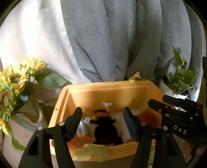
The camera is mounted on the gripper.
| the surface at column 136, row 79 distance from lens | 24.0 cm |
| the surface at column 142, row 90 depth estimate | 25.1 cm |
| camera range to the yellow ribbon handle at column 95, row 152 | 7.6 cm |
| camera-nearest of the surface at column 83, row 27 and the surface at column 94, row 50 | the surface at column 83, row 27 |
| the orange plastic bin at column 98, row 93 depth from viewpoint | 23.5 cm |
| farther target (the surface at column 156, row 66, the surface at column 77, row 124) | the surface at column 156, row 66 |
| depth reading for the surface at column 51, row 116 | 28.2 cm |
